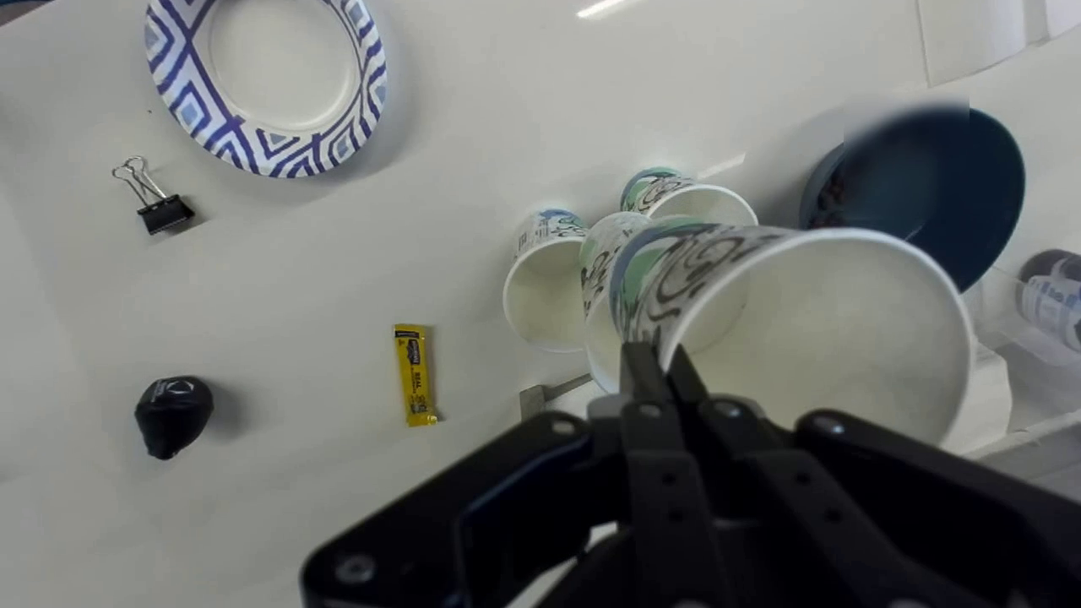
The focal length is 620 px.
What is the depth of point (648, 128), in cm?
49.0
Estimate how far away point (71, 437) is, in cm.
57.1
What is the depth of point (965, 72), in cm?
49.3
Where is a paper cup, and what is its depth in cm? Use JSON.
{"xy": [542, 288], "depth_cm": 49.1}
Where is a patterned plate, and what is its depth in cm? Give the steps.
Position in the image: (268, 66)
Edges: (157, 89), (385, 89)
Apparent size = 385 - 157 = 228 px
Physical size ≈ 14.9 cm
Distance from the camera = focal length × physical size / apparent size = 620 × 14.9 / 228 = 40.5 cm
